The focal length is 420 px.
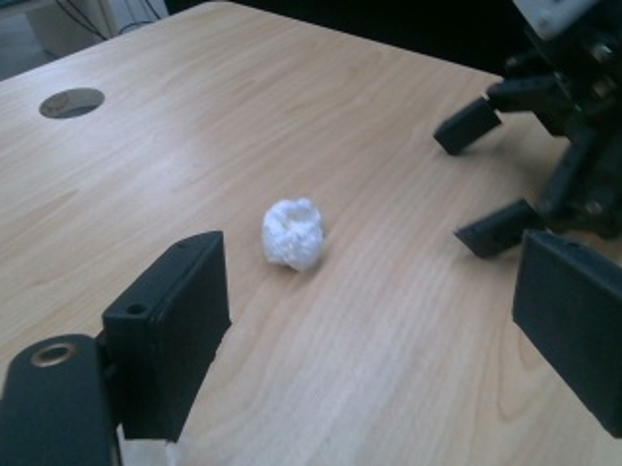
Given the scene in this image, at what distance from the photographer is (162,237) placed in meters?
0.248

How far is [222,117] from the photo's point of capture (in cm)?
33.5

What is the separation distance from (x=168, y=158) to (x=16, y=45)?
1.968m

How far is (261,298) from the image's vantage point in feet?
0.712

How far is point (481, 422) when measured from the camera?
0.561 feet

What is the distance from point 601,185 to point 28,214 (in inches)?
12.45

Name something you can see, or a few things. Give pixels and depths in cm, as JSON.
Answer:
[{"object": "ball", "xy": [294, 233], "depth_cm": 21.4}]

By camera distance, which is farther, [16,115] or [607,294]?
[16,115]

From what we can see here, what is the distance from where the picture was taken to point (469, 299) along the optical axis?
0.696 feet

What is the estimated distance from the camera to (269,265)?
232 mm

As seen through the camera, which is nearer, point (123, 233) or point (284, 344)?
point (284, 344)

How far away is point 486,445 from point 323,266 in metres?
0.113

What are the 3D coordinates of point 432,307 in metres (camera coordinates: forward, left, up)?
(0.210, -0.061, -0.038)

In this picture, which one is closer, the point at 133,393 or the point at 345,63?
the point at 133,393

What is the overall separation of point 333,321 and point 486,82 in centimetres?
27.9

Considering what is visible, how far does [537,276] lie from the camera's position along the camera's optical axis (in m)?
0.089

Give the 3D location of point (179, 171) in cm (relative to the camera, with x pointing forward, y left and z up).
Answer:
(29.0, 8.9, 4.1)

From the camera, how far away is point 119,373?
0.224 feet
